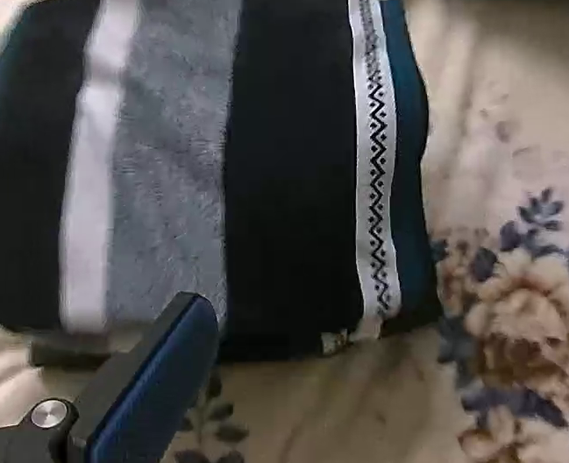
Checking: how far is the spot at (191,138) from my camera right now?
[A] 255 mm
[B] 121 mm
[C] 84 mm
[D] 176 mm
[A]

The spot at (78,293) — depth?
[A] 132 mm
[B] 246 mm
[B]

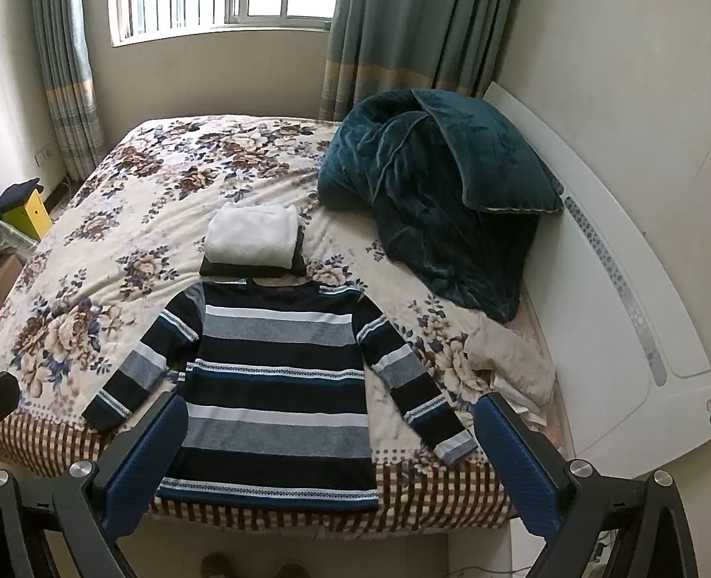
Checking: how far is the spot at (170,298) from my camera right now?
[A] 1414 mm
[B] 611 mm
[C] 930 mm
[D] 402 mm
[C]

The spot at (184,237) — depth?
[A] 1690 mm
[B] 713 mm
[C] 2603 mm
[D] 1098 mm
[D]

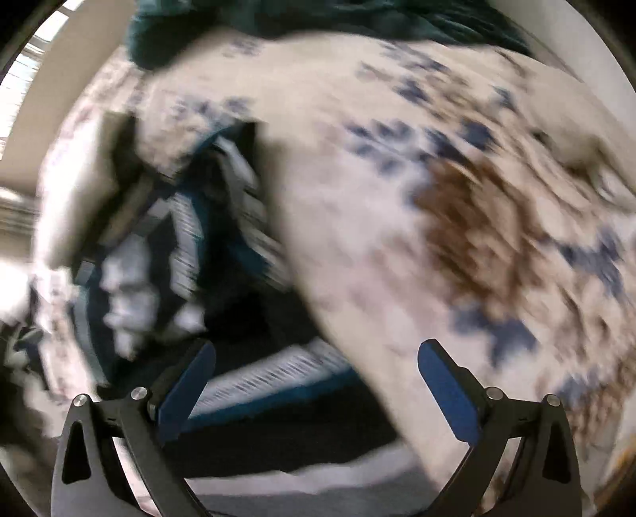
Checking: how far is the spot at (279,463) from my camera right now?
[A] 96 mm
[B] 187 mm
[B]

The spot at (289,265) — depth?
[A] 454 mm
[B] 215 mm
[B]

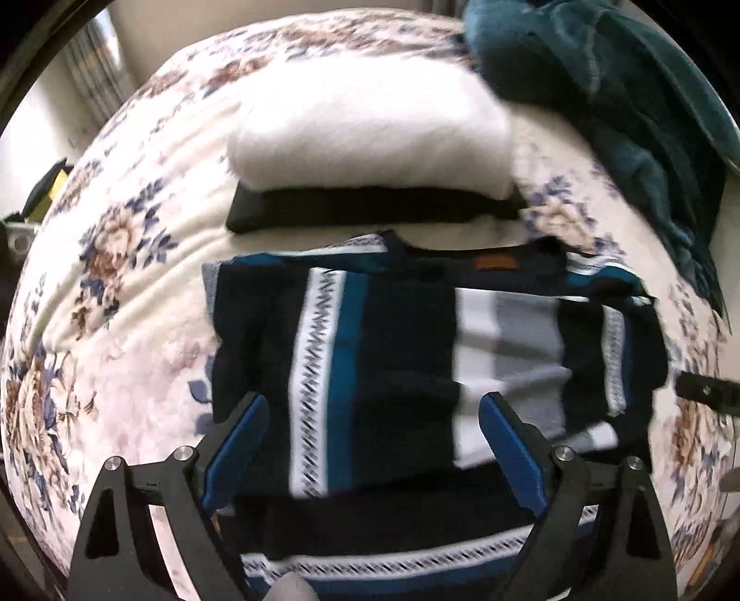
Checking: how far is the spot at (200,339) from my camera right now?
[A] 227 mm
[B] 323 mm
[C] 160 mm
[A]

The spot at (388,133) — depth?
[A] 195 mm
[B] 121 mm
[A]

